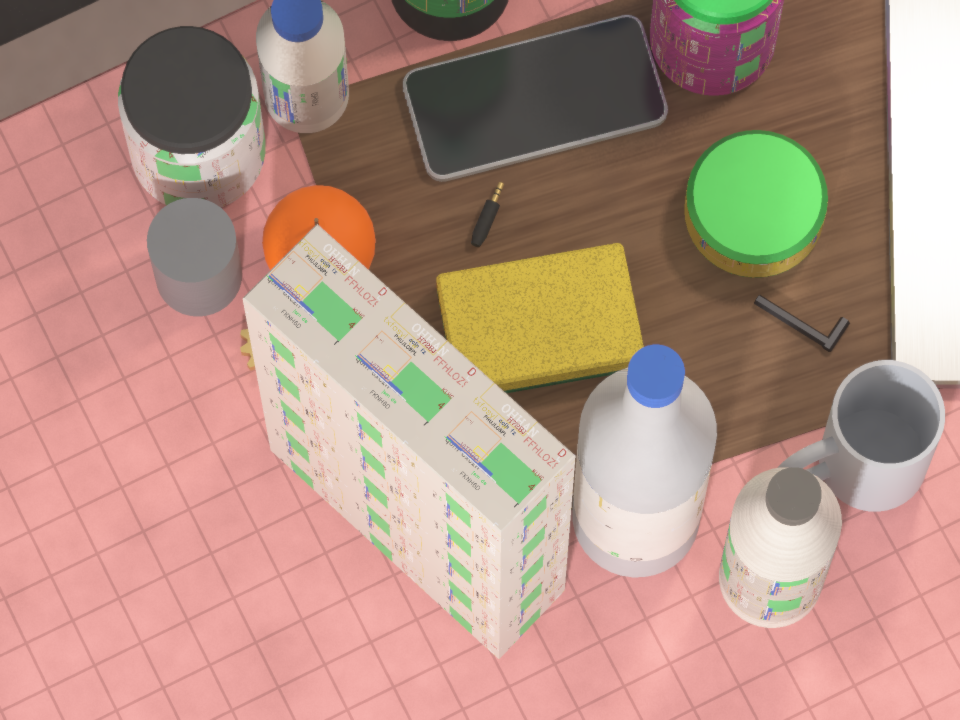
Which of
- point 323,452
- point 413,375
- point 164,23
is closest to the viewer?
point 413,375

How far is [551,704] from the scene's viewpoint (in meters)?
2.441

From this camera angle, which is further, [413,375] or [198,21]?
[198,21]

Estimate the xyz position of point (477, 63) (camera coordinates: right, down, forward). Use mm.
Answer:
(-2, -182, 2546)

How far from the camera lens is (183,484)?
2480 mm

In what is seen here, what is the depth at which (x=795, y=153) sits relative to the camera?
2.501 m

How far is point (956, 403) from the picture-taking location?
98.17 inches

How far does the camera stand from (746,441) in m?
2.486

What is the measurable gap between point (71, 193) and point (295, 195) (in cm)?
15.0

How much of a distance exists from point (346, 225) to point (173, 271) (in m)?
0.106

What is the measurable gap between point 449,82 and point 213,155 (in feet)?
0.591

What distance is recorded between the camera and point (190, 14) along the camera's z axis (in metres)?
3.273

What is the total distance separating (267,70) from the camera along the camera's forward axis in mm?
2462

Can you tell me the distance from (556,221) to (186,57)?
0.254m

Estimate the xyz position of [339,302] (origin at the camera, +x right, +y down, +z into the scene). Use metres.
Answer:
(-0.074, -0.030, 2.193)

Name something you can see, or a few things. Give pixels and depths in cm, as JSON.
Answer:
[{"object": "bottle", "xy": [303, 64], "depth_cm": 244.1}, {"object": "sponge", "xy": [543, 317], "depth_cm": 248.1}]

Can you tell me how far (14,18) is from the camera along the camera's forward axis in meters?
3.229

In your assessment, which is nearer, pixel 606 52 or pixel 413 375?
pixel 413 375
